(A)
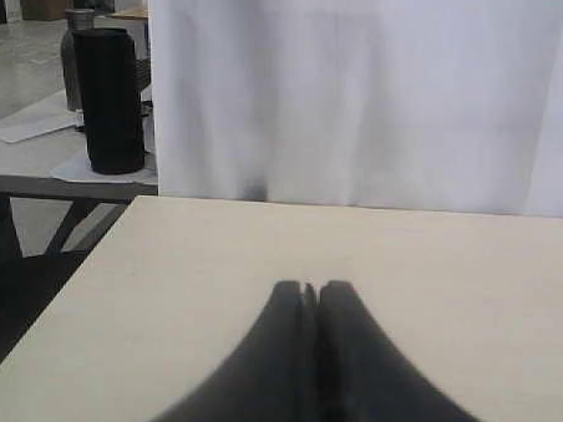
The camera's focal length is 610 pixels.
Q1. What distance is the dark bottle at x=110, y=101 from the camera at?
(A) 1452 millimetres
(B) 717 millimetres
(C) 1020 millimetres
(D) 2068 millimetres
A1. B

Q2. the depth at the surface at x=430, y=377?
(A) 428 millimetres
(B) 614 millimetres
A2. A

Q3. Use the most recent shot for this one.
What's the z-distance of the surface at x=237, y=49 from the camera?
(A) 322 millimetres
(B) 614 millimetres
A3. B

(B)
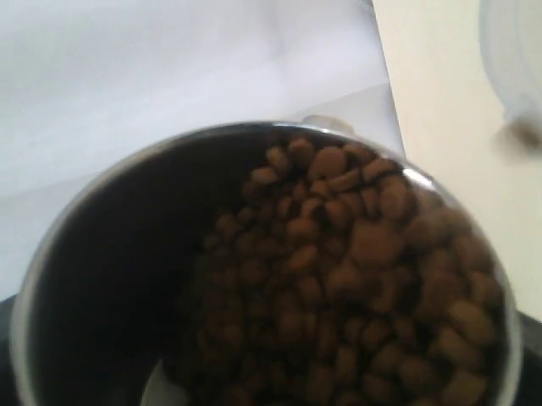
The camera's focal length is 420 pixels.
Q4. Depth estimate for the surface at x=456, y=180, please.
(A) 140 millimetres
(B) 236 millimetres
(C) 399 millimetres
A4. C

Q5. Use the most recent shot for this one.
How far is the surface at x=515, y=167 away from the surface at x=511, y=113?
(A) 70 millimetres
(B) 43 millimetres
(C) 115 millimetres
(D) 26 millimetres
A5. B

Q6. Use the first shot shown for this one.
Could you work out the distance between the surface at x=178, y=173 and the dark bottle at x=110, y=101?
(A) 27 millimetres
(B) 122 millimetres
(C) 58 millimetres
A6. B

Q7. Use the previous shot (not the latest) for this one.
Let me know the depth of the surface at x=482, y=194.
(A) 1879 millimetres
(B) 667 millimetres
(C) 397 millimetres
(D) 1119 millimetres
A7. B

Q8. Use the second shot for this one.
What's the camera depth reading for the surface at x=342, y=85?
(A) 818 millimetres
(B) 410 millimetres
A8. B

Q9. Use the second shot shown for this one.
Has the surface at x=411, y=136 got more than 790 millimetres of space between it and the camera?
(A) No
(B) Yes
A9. A

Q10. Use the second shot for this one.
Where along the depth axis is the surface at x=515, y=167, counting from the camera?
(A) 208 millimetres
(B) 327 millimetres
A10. B

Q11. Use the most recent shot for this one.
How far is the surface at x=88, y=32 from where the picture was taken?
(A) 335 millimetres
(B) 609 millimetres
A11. A

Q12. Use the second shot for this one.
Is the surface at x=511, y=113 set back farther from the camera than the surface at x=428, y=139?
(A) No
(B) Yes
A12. A

